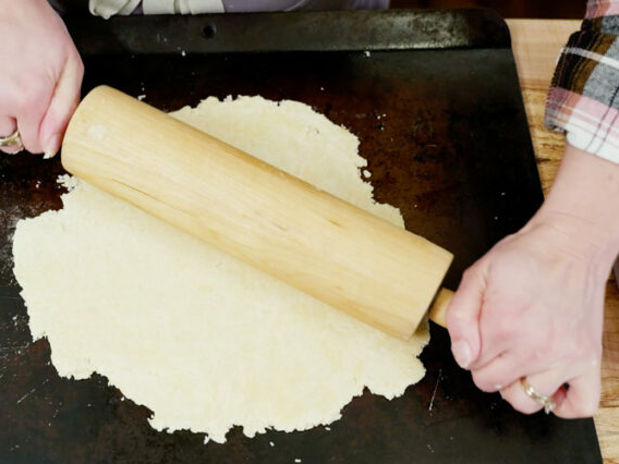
the wooden rolling pin distance from lens (cm) = 56.2
how much farther the point at (106,74) is than the point at (525,302) (cm) = 14.9
extra depth of the rolled out dough at (208,298) over the point at (545,328) (cm) = 8.2
camera depth of the point at (476,22) (cm) = 68.3
straight-line distance the rolled out dough at (208,298) to the wooden rolling pin at (258,214) (cm) = 7.0
